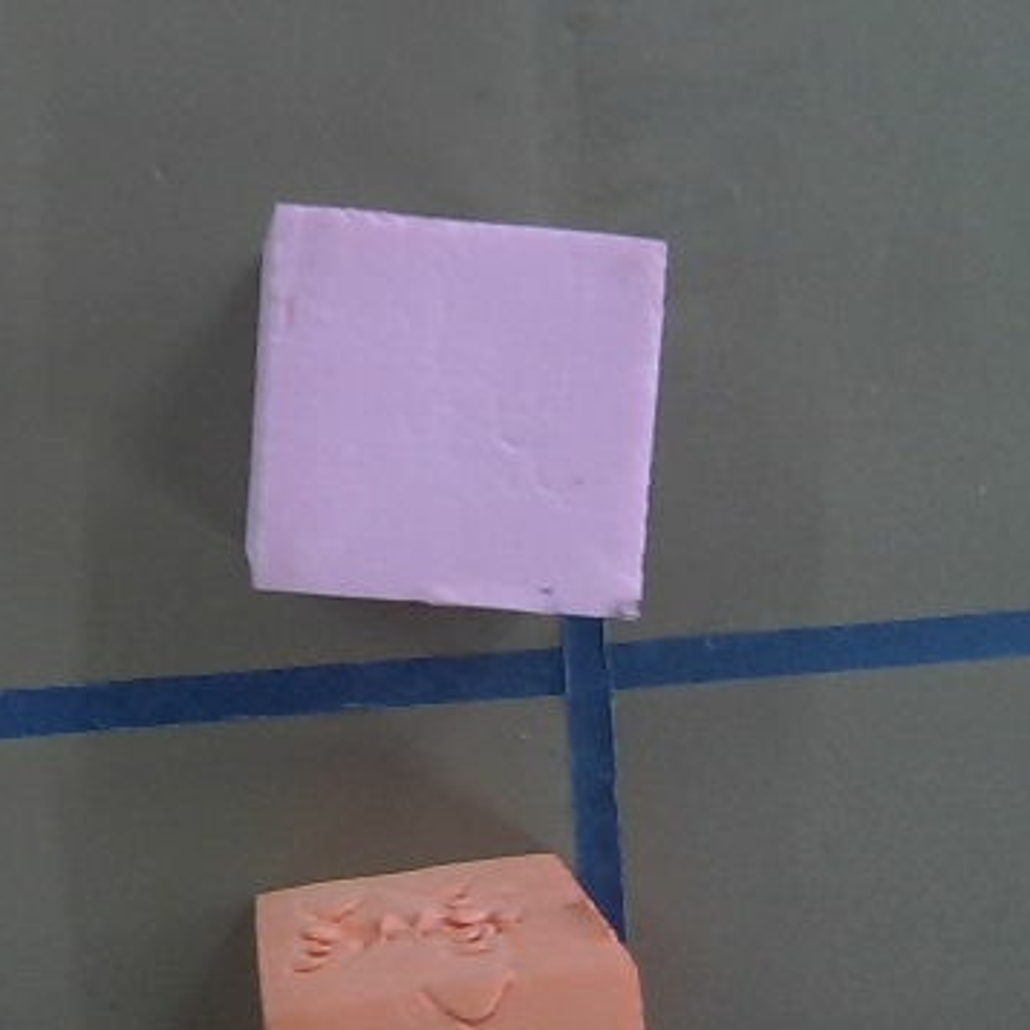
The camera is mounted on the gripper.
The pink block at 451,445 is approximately 2.5 inches in width.
